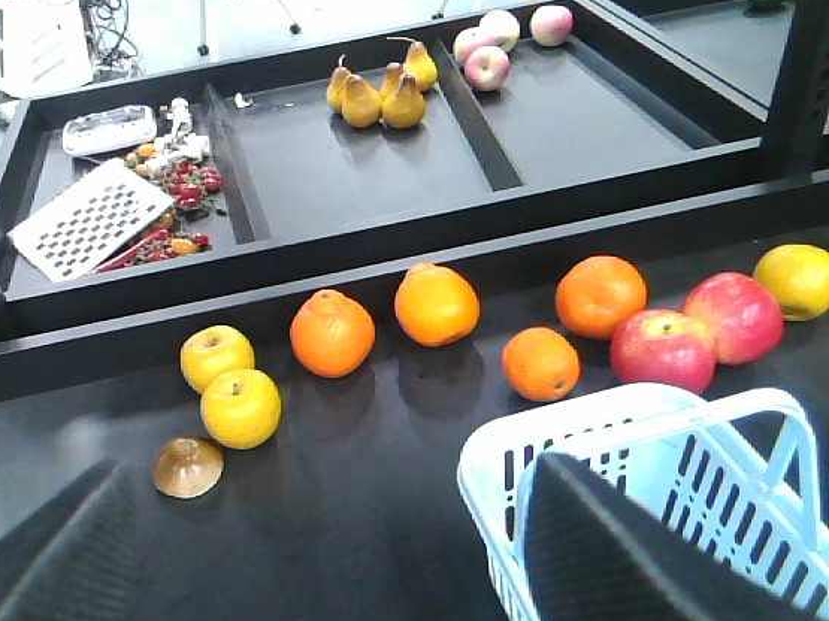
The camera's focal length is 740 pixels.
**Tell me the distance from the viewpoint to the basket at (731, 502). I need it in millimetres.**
Estimated at 534 millimetres.

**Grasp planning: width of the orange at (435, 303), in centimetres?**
Probably around 9.2 centimetres.

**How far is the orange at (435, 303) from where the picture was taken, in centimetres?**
It's roughly 79.1 centimetres from the lens.

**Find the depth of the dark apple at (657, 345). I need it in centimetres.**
Roughly 69.3 centimetres from the viewpoint.

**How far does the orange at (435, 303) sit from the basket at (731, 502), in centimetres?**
It's about 34.5 centimetres.

